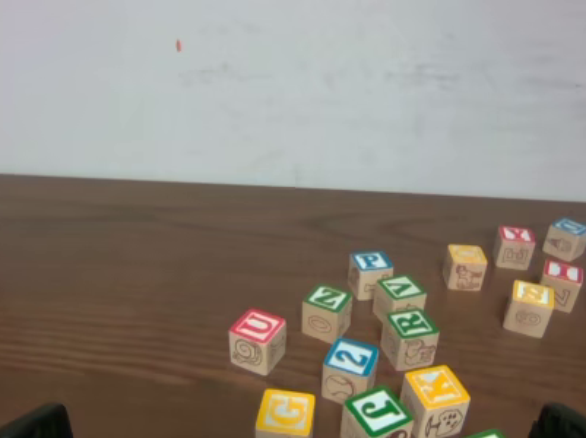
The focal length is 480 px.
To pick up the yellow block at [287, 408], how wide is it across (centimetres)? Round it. approximately 3 cm
